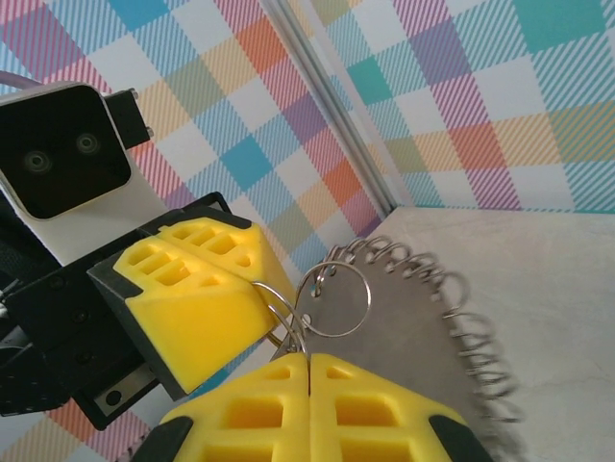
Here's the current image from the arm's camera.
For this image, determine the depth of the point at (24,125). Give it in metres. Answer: about 0.126 metres
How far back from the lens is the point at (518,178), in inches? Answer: about 25.4 inches
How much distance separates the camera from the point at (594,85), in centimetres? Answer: about 47.7 centimetres
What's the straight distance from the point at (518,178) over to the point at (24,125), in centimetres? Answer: about 69.8 centimetres
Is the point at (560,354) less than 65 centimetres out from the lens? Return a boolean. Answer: true
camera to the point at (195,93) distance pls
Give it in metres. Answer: about 0.723 metres
